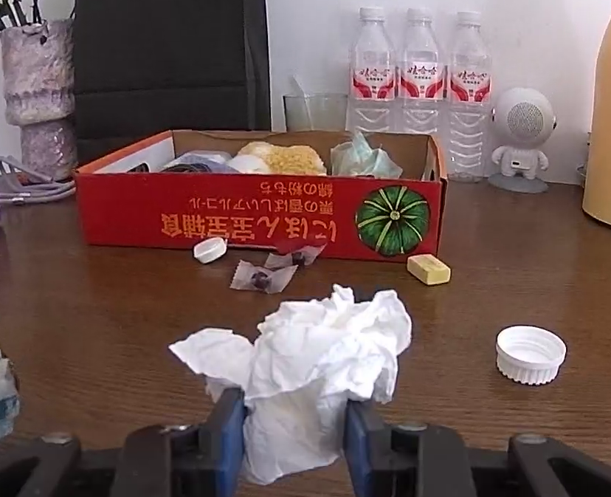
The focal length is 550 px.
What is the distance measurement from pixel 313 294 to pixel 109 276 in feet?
0.549

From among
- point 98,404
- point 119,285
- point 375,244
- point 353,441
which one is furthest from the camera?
point 375,244

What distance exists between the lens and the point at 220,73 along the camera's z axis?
0.645 m

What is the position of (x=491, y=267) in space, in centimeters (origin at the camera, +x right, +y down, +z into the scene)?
(15.4, 1.5, 43.5)

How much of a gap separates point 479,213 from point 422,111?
0.580ft

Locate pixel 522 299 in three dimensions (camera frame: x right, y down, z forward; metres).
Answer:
(0.160, 0.036, 0.382)

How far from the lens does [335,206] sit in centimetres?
43.6

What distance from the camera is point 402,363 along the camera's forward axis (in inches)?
12.08

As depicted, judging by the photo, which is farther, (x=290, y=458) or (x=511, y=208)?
(x=511, y=208)

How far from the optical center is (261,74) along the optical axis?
0.706m

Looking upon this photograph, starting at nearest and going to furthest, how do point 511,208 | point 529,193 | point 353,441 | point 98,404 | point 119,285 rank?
point 353,441, point 98,404, point 119,285, point 511,208, point 529,193

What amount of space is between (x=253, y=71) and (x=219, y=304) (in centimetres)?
38.8

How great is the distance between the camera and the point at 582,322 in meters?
0.345

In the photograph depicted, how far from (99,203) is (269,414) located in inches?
15.41

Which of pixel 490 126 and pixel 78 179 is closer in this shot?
pixel 78 179

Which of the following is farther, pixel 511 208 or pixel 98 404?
pixel 511 208

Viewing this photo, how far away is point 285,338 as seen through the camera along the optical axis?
0.135 metres

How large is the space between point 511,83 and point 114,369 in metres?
0.627

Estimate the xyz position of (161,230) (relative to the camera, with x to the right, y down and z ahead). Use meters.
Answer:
(-0.126, -0.016, 0.470)

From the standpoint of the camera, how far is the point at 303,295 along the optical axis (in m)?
0.390

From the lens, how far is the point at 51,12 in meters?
0.758

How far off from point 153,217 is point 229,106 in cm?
24.5

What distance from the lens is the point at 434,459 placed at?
83mm
